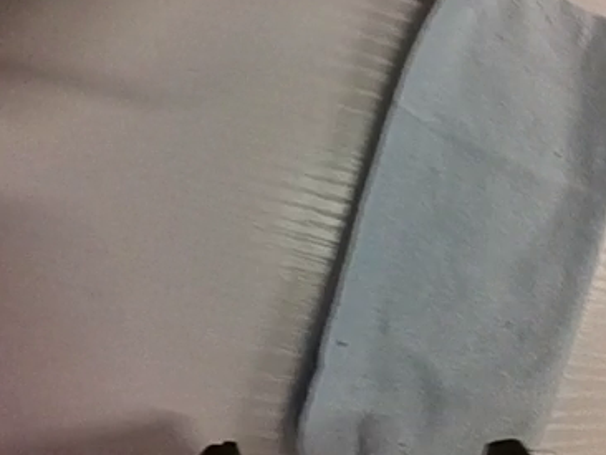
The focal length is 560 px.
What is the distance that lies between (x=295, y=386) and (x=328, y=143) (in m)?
0.06

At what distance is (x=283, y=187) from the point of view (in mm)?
127

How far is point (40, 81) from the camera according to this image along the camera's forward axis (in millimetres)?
118

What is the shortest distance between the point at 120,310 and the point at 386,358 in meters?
0.06

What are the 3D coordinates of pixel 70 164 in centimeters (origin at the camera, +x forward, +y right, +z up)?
(11.8, -5.2, 1.3)

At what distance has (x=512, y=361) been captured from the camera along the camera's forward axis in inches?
5.28

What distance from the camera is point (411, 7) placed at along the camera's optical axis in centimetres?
13.5

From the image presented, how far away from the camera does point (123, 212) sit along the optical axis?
120 mm

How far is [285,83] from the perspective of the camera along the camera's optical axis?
12.8 cm

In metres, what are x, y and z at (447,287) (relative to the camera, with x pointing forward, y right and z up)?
(0.132, 0.035, -0.015)

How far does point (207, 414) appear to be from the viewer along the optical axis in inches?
4.75

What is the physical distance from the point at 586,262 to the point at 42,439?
0.14m

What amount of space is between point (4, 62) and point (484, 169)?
0.394 ft

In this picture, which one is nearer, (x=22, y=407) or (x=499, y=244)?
(x=22, y=407)

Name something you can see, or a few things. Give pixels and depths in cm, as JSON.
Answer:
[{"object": "cloth", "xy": [494, 227], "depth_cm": 13.5}]

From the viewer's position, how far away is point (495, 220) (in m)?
0.14

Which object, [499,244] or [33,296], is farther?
[499,244]
